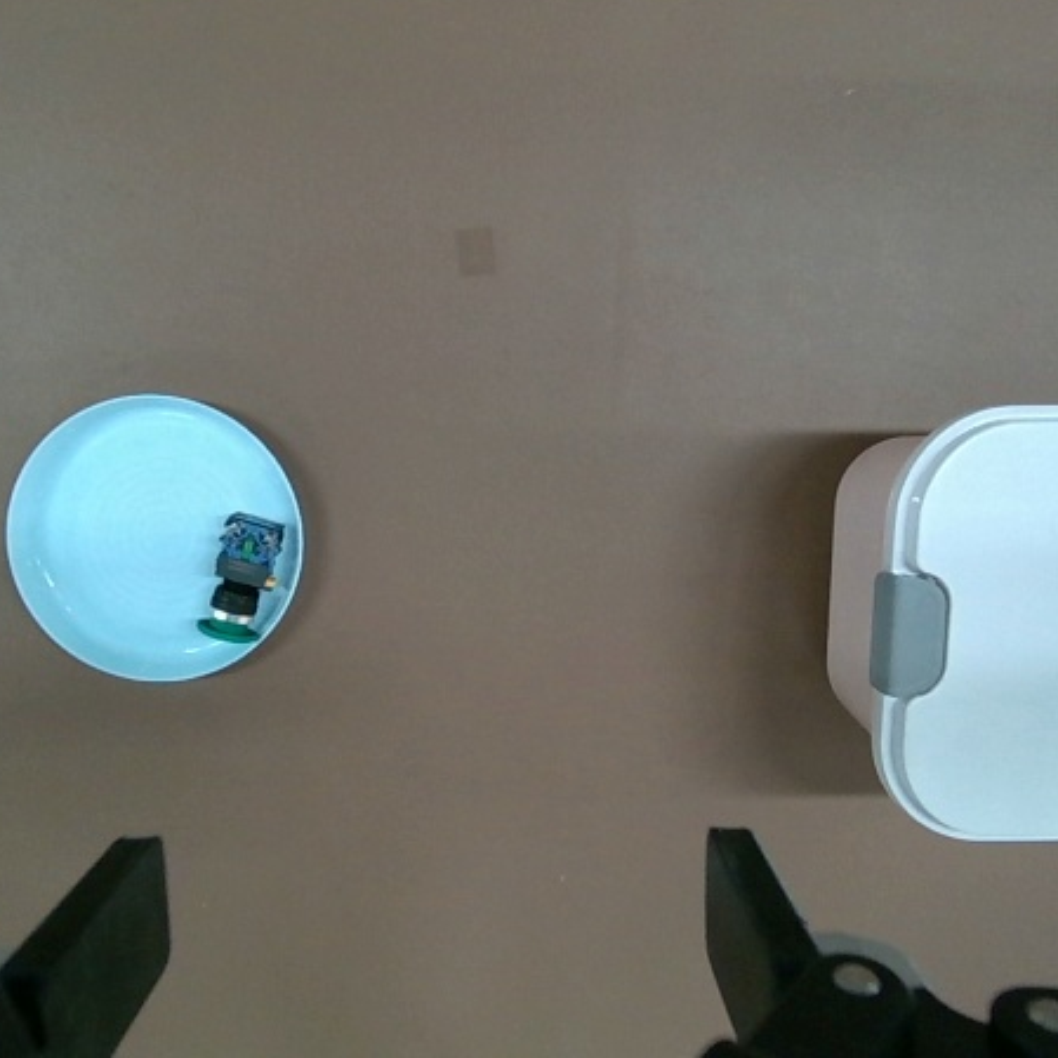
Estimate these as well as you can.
Check whether the width of the blue plate at pixel 123,498 is under 15 inches.

yes

